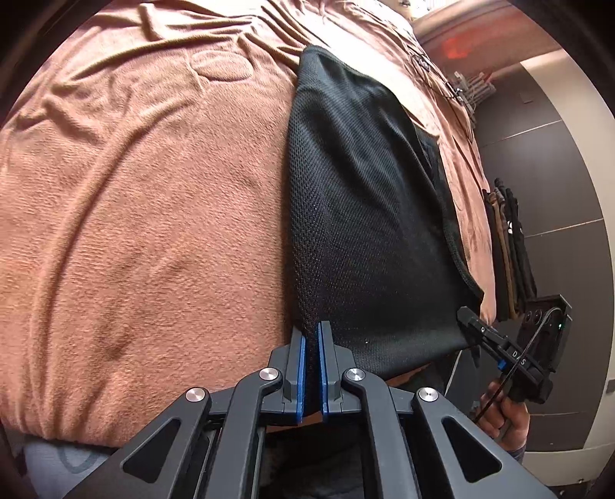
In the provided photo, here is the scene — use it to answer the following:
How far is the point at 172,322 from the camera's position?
9.1 cm

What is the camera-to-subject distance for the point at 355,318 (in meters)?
0.141

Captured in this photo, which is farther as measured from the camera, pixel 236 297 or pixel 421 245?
pixel 421 245

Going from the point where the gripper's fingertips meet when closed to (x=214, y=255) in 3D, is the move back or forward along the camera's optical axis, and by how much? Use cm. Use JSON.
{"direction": "back", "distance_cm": 2.2}

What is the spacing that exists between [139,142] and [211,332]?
0.110m

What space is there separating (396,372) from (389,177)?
0.156 metres

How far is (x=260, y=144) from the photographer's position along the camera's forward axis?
136 mm

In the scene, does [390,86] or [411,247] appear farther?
[390,86]

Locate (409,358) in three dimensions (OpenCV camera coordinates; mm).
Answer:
(75, 69, 153)

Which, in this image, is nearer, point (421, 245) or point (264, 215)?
point (264, 215)

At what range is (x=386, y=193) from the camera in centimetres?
17.7

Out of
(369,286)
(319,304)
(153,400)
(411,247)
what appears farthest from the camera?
(411,247)

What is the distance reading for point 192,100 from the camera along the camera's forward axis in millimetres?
111

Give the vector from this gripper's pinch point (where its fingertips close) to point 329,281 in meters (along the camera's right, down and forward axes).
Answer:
(0.013, -0.026, 0.003)

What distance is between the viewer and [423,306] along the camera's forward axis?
7.12 inches

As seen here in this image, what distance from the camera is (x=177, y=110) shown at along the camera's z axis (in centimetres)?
10.5

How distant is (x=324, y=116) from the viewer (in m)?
0.151

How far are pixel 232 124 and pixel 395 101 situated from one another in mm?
189

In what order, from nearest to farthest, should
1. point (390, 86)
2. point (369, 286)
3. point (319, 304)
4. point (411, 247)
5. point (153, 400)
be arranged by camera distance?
point (153, 400)
point (319, 304)
point (369, 286)
point (411, 247)
point (390, 86)

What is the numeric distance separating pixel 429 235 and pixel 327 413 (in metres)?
0.204

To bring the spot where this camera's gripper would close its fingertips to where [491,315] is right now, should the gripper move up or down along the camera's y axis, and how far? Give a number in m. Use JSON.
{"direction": "down", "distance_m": 0.070}

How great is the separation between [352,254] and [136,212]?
12.6 centimetres

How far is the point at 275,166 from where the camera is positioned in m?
0.139

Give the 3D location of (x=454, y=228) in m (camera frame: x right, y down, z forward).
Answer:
(0.178, -0.045, 0.243)

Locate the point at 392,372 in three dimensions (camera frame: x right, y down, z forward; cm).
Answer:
(5.8, 7.3, 14.3)

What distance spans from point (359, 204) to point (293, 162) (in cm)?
5.6

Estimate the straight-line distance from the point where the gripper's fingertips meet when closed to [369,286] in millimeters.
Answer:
51
